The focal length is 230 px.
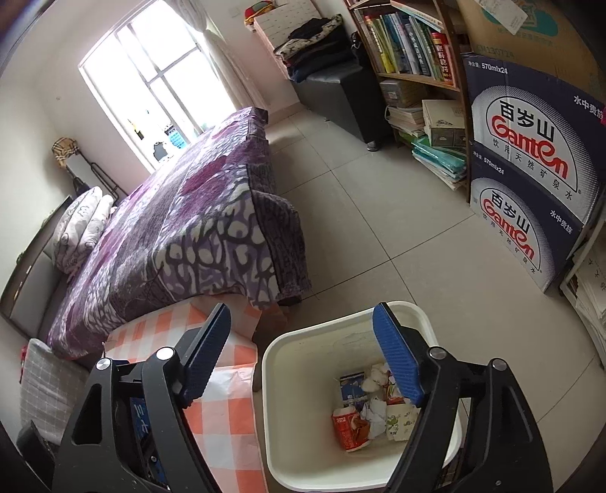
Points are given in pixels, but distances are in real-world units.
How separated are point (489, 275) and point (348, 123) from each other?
90.6cm

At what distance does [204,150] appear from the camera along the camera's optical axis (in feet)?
3.14

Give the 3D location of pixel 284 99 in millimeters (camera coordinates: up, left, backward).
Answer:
(1465, 184, -1977)

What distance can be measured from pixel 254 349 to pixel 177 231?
30.9 cm

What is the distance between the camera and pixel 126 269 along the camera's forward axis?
52.0cm

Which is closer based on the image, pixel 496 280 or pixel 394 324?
pixel 394 324

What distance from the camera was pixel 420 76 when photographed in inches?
20.62

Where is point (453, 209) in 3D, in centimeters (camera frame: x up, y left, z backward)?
(12.1, -47.8, -62.3)

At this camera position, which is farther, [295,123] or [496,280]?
[295,123]

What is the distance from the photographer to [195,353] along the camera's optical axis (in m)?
0.08

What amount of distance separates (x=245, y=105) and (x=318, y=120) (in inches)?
30.78

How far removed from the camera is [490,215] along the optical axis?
19.39 inches

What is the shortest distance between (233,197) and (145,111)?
98.34 inches

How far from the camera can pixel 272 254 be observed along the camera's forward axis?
46.5cm

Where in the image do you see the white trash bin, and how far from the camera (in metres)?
(303,341), 0.313 metres

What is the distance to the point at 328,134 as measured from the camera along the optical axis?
1350mm

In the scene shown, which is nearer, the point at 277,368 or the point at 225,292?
the point at 277,368

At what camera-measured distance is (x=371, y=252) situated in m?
0.67
